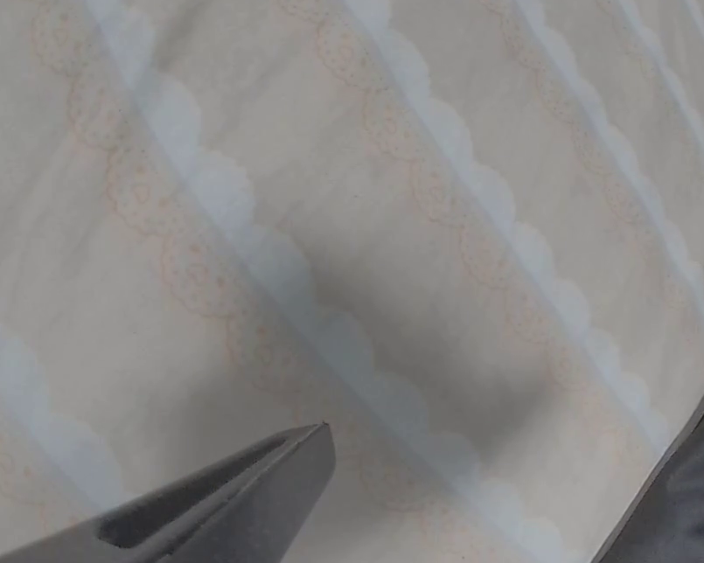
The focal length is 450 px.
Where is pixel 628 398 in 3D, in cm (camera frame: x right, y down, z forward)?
(12.0, 5.8, 18.0)

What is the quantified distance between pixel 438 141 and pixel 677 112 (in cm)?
15.9

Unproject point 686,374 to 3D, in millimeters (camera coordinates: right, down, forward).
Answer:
(166, 55, 192)

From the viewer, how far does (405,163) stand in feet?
0.506

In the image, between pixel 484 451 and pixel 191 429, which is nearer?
pixel 191 429

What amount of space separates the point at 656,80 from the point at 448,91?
0.451 ft

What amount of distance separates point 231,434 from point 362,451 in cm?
4.0

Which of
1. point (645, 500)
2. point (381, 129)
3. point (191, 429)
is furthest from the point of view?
point (645, 500)

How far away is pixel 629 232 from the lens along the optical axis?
0.183m

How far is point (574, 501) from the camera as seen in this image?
0.169m

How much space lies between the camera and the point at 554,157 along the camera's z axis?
17.3 cm

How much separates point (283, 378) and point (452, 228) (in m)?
0.075

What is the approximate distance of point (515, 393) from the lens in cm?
16.3

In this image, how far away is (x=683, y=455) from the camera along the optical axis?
7.01 inches

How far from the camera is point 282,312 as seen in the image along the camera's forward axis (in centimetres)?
14.2

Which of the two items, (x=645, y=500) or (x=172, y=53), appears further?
(x=645, y=500)

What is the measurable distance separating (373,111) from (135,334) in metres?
0.100

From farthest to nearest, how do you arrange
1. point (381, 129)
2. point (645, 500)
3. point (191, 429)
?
point (645, 500)
point (381, 129)
point (191, 429)

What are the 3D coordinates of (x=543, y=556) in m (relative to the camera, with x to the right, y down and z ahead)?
(0.068, 0.116, 0.163)

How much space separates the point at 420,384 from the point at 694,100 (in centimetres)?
23.2

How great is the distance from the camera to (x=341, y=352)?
147 mm

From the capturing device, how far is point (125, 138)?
0.426 ft

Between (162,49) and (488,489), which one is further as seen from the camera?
(488,489)
